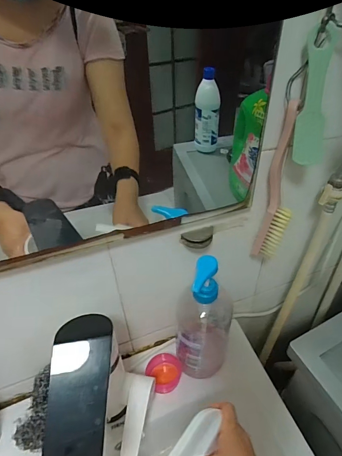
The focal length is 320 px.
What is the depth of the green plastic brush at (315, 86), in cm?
36.0
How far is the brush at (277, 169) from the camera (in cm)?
43.4
